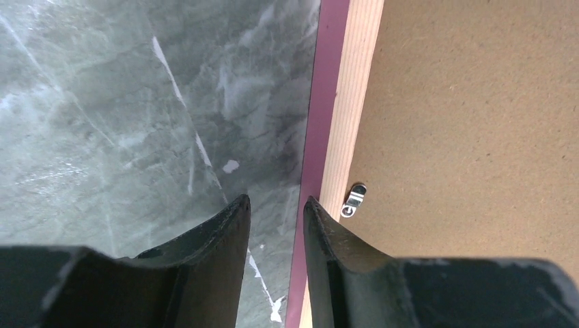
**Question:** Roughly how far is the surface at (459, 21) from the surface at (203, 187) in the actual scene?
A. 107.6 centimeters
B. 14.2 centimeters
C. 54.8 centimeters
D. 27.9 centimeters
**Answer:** B

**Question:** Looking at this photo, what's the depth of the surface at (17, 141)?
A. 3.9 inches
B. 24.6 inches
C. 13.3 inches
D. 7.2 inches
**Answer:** A

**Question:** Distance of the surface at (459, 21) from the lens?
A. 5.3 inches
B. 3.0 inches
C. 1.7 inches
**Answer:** A

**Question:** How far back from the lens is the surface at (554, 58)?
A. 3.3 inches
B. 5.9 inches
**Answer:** B

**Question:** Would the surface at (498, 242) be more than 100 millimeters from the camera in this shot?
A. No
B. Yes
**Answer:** B

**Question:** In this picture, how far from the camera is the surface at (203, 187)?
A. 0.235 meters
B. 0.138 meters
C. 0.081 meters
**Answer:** B

